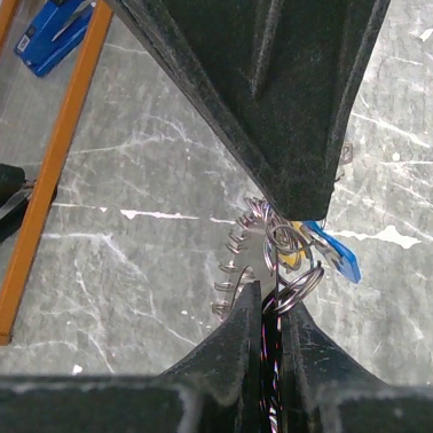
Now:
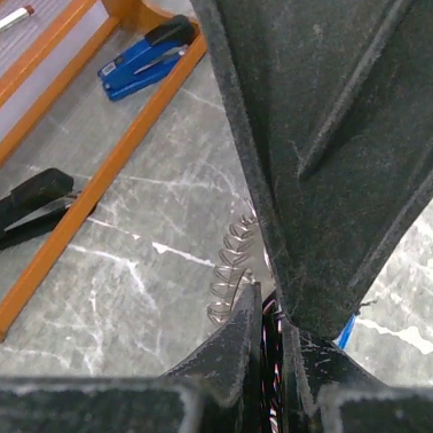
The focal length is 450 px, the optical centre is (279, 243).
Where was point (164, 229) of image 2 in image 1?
[128, 194]
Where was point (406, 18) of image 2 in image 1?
moved
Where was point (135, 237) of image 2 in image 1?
[103, 210]
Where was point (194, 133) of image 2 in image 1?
[130, 88]
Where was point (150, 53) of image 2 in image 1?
[61, 13]
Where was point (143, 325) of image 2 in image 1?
[134, 292]
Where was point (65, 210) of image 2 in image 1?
[27, 202]
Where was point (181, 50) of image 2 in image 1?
[92, 2]
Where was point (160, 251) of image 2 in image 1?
[130, 217]
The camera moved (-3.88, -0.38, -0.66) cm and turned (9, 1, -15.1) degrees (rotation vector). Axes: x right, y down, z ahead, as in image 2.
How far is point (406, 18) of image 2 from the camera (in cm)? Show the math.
In image 1: it moved, so can't triangulate
Depth by eye ≈ 7.6 cm
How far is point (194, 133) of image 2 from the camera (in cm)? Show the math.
In image 1: (130, 88)
Lens distortion: small
Without the rotation = (130, 88) rotated by (-9, -1, 15.1) degrees = (163, 130)
Parallax in x = 163 − 194 = -31 px
Pixels from centre = 163 − 279 = -116 px
Depth = (focal length × move right − pixels from centre × move ahead) ÷ parallax = (450 × (-3.88) − (-116) × (-0.66)) ÷ (-31) = (-1746 − 76.56) ÷ (-31) = -1822.56 ÷ (-31) = 58.8 cm
